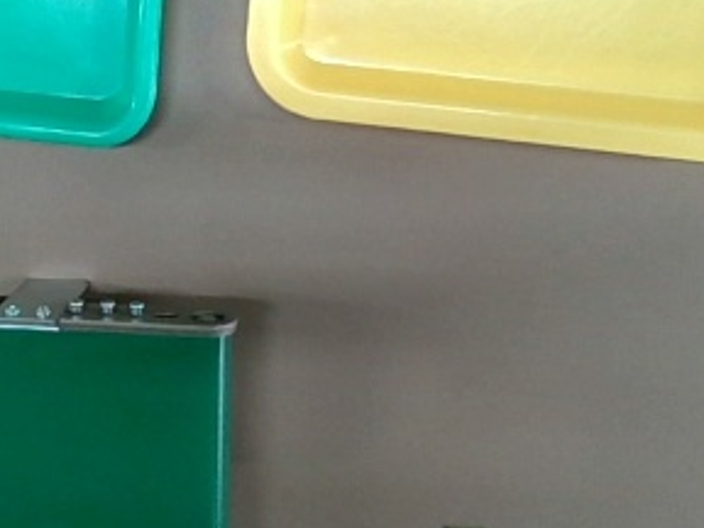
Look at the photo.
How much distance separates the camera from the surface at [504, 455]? It's roughly 526 mm from the lens.
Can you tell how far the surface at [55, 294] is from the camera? That's 468 mm.
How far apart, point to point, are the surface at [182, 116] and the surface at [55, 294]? Estimated: 111 mm.
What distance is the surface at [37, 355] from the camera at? That's 432 mm.
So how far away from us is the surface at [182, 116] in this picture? It's 471 mm away.
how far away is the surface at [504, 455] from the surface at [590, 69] Best guess: 207 mm.
